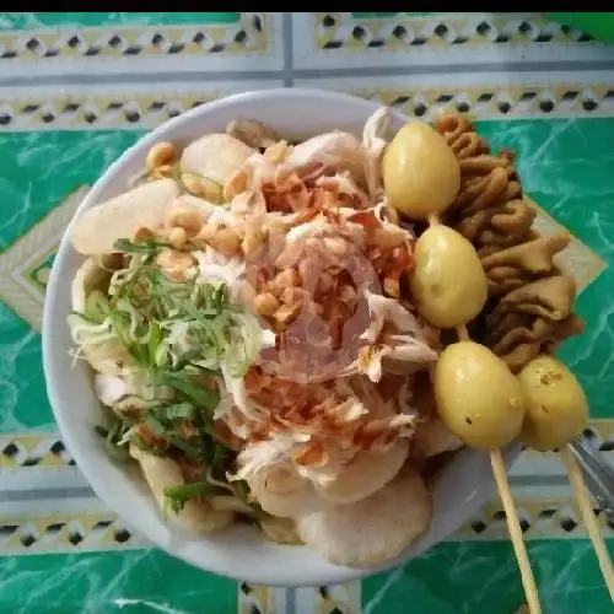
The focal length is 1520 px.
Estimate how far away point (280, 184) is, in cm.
48.1
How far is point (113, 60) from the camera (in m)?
0.593
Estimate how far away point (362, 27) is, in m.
0.598
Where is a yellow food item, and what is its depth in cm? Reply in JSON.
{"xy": [478, 396], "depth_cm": 45.0}
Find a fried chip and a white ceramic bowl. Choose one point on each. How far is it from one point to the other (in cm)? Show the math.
Fried chip: pixel (371, 523), depth: about 48.3 cm
White ceramic bowl: pixel (87, 410), depth: about 50.0 cm
Offset in the image plane: about 9.9 cm
Depth offset = 50.0 - 48.3 = 1.7 cm
Total distance = sqrt(offset in the image plane^2 + depth offset^2) = sqrt(9.9^2 + 1.7^2) = 10.0 cm
